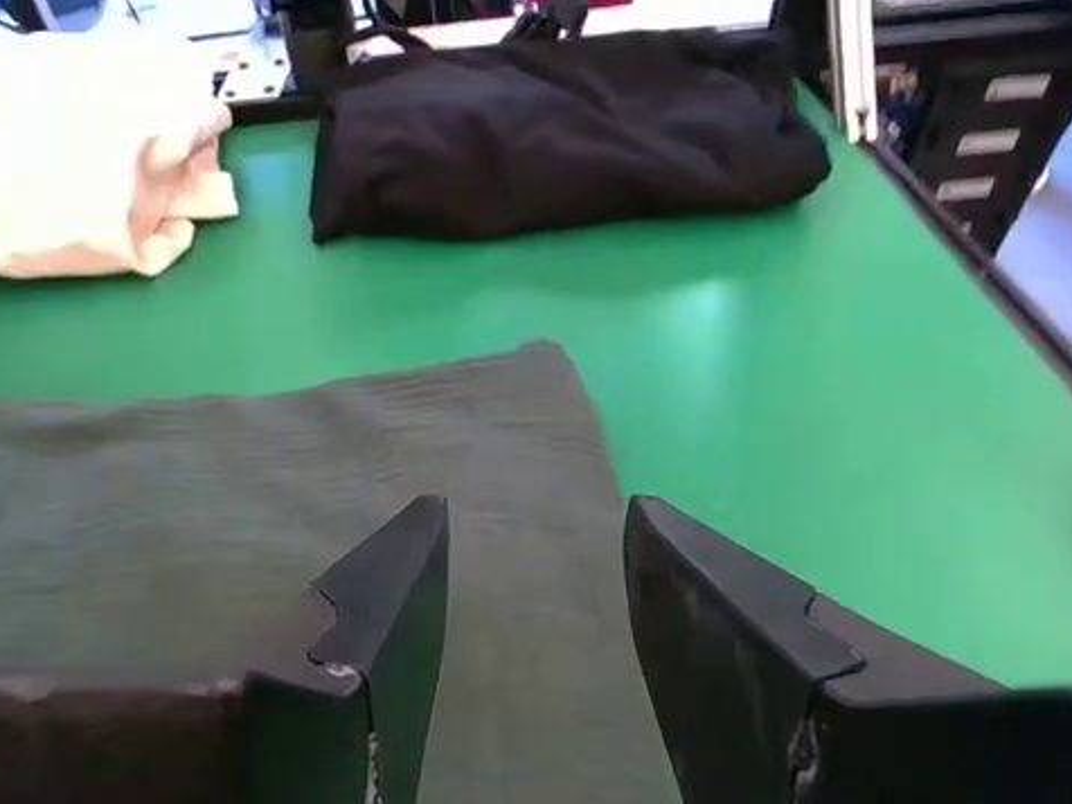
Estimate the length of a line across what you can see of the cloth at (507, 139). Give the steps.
Real size: about 29.9 cm
Edge pixels: (315, 155), (800, 115)
Size in pixels = sqrt((800 - 315)^2 + (155 - 115)^2) = 487 px
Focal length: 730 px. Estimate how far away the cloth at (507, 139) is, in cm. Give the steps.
Depth = focal length * real size / size in pixels = 730 * 29.9 / 487 = 44.8 cm
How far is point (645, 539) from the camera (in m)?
0.09
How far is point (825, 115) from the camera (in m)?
0.51
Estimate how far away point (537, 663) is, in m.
0.20
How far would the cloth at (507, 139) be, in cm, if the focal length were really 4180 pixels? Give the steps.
Depth = focal length * real size / size in pixels = 4180 * 29.9 / 487 = 256.6 cm
